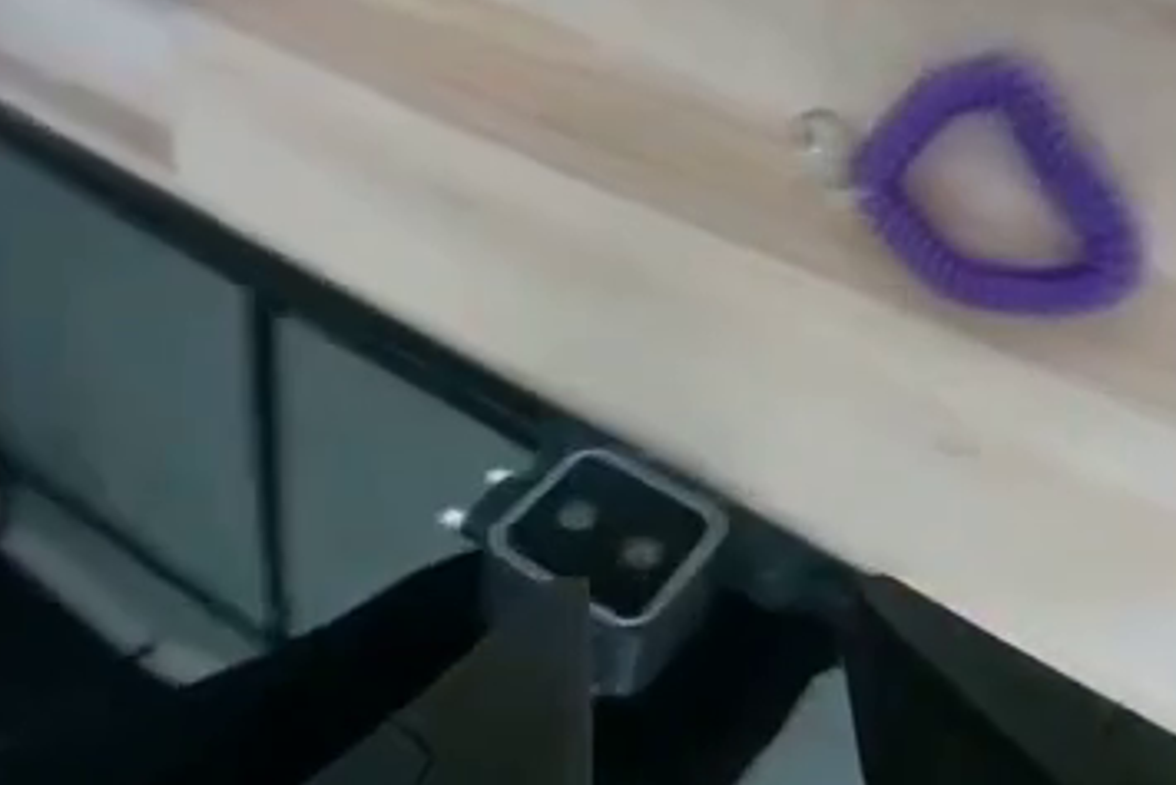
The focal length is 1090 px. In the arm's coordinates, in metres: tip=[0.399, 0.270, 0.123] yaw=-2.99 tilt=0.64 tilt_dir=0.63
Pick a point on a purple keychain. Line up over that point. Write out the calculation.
Purple keychain: pixel (1002, 183)
Going straight down, the gripper lands at: (1086, 217)
Error right in the image ≈ -0.017 m
Error up in the image ≈ 0.003 m
Image right, in the arm's axes = (cos(yaw), sin(yaw)) = (cos(-2.99), sin(-2.99)) = (-0.989, -0.151)
Image up, in the arm's axes = (-sin(yaw), cos(yaw)) = (0.151, -0.989)
Move = error right × image right + error up × image up = -0.017 × (-0.989, -0.151) + 0.003 × (0.151, -0.989) = (0.017, 0.000) m
Goal = tip + move = (0.399, 0.270) + (0.017, 0.000) = (0.416, 0.270) m
Length of the move = √(0.017² + 0.000²) = 0.017 m
Lined up to begin with (within 0.02 m)? 0.017 < 0.02, so yes
